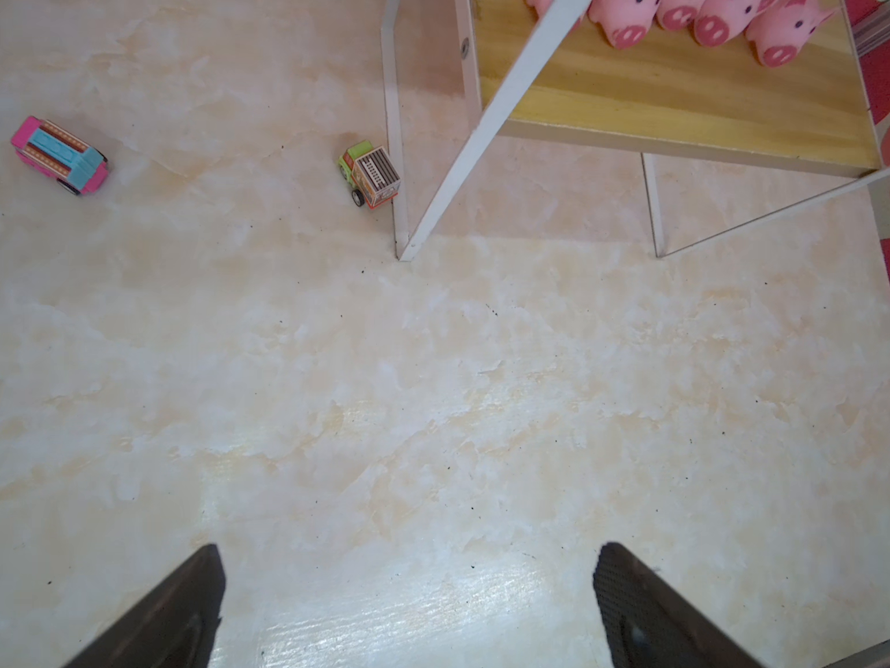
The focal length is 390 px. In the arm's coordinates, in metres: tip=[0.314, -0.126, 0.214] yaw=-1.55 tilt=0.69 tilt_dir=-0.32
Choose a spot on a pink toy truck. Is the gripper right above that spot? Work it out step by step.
Pink toy truck: pixel (56, 152)
Where the gripper would land: (335, 464)
Error right in the picture ≈ -0.176 m
Error up in the picture ≈ 0.183 m
Picture right, in the arm's axes = (cos(yaw), sin(yaw)) = (cos(-1.55), sin(-1.55)) = (0.021, -1.000)
Picture up, in the arm's axes = (-sin(yaw), cos(yaw)) = (1.000, 0.021)
Move = error right * picture right + error up * picture up = -0.176 * (0.021, -1.000) + 0.183 * (1.000, 0.021) = (0.179, 0.180) m
Target = tip + move = (0.314, -0.126) + (0.179, 0.180) = (0.493, 0.054) m
Distance to move = sqrt(0.179^2 + 0.180^2) = 0.254 m
Lined up (within 0.02 m)? 0.254 >= 0.02, so no
